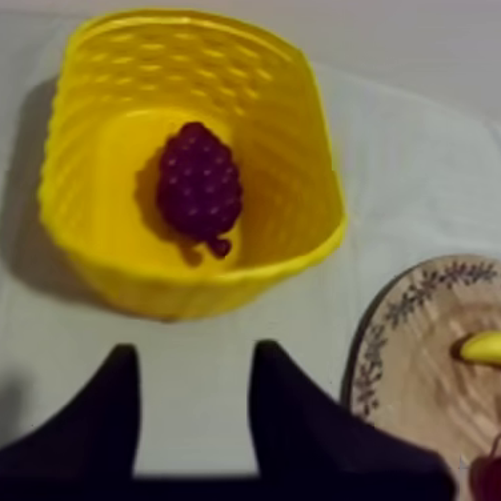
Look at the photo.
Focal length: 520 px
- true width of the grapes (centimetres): 7
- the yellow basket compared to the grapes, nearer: yellow basket
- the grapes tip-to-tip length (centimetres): 10
